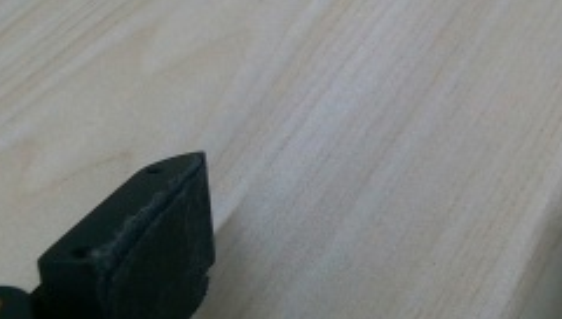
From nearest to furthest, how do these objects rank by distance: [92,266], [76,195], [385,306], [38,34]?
[92,266] < [385,306] < [76,195] < [38,34]

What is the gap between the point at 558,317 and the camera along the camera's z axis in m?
0.09

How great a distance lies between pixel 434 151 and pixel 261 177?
0.130 ft

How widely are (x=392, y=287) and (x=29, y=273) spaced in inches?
2.93

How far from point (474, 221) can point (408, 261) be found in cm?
1.7

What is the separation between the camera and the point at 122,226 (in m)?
0.07

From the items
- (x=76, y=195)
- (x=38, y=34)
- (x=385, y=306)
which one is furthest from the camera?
(x=38, y=34)

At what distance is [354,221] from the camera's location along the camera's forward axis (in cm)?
10.8

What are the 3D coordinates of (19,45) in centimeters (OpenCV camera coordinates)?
(-6.6, -2.9, 14.3)

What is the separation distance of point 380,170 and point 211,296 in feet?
0.14

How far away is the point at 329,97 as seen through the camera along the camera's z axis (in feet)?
0.40

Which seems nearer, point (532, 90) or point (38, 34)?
point (532, 90)

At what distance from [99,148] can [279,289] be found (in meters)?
0.05

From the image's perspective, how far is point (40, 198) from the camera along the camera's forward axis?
0.12 metres

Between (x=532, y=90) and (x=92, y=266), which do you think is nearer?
(x=92, y=266)

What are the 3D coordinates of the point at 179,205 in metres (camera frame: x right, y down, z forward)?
(-0.015, 0.007, 0.081)

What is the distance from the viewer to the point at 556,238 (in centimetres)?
10.0

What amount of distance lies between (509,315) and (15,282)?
100 mm

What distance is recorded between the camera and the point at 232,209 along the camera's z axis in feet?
0.37

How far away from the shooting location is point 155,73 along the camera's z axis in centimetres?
13.3

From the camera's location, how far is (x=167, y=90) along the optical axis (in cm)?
13.0

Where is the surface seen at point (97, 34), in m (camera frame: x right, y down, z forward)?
(-0.047, -0.033, 0.142)

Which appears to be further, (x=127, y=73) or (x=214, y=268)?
(x=127, y=73)
